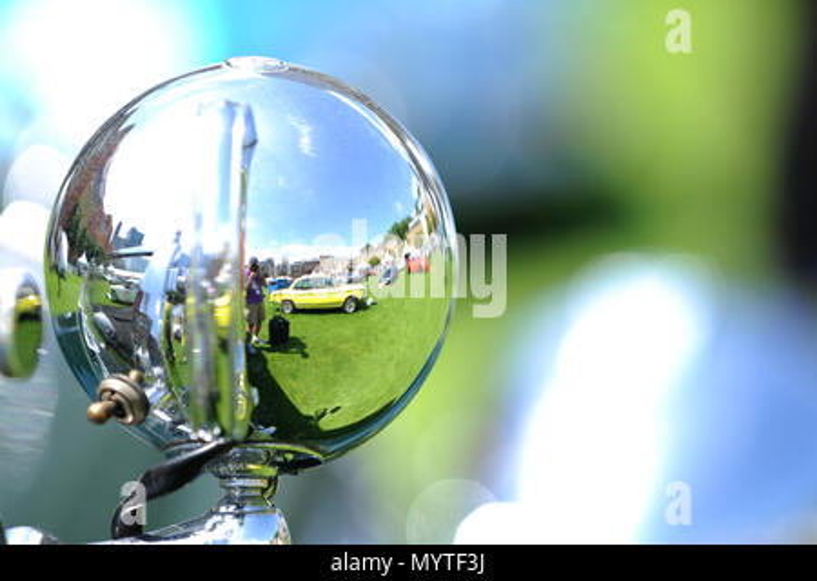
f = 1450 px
For this image, determine the depth of the chrome base. Answer: 0.718 metres
From the chrome ball at pixel (253, 262), how far is the chrome base at pixel (227, 520)? Answer: 0.140 metres
More than 0.3 metres between the camera and the chrome ball? Answer: yes
From where this photo was taken, how far away is the spot at pixel (329, 113)? Answer: 0.707 metres
The spot at pixel (258, 296) and the brass screw at pixel (120, 400): distance? Answer: 0.084 metres
What depth does the camera see the brass screw at pixel (120, 400) at? Answer: 0.682 metres
i need the depth for the spot at pixel (422, 309) Answer: 0.720 metres
